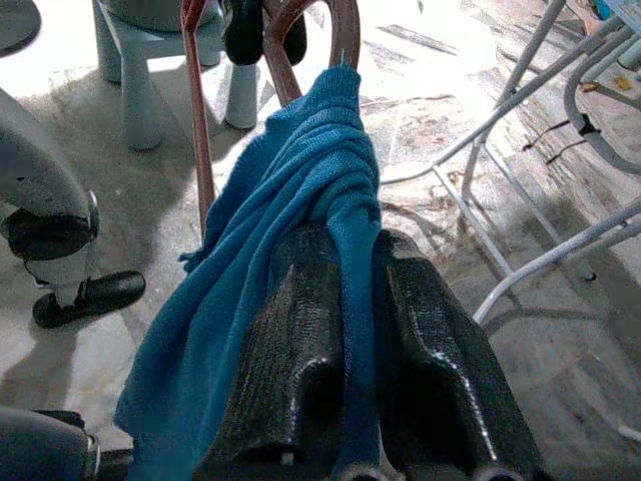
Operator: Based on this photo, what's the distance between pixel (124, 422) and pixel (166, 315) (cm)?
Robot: 4.5
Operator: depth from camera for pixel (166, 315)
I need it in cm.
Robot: 11.6
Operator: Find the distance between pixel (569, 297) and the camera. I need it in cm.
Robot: 108.4
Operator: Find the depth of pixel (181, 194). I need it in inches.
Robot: 36.3
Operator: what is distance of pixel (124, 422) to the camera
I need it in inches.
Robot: 5.2
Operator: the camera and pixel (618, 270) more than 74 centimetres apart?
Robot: Yep.
